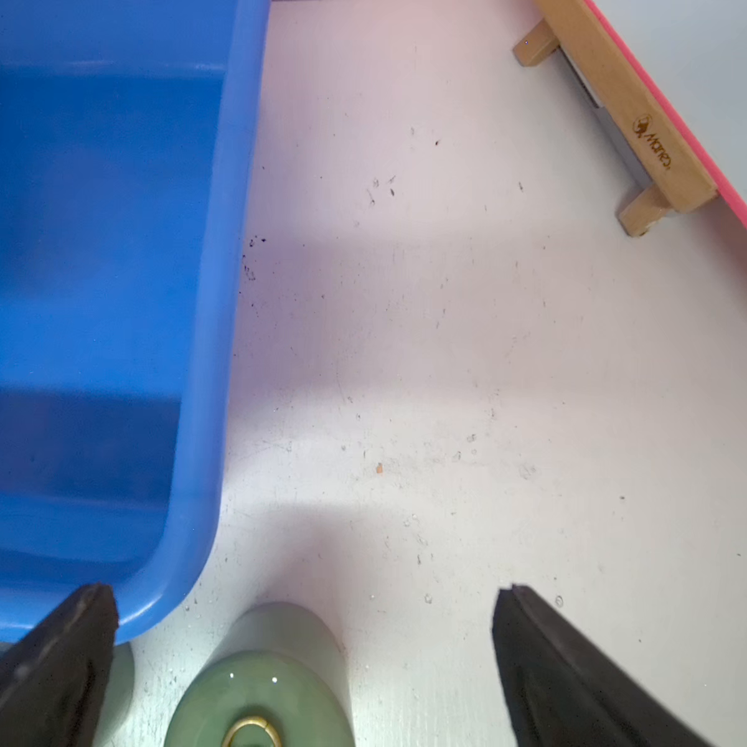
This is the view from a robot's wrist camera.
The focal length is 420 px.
1. Could you estimate how far the blue basket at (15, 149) is from the fingertips of the gripper?
1) 23 centimetres
2) 41 centimetres
2
